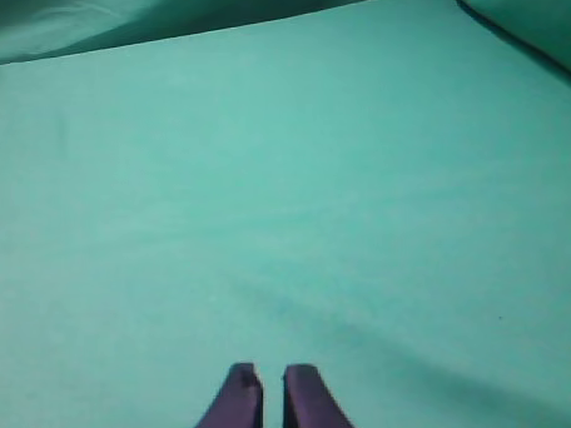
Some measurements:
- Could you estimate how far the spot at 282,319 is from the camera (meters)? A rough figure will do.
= 0.33
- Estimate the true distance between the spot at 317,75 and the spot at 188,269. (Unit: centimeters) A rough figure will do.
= 27
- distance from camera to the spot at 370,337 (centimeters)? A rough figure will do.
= 31
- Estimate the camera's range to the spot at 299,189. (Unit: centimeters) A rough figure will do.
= 42
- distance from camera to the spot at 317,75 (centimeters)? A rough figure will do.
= 56
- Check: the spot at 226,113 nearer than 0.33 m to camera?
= No.
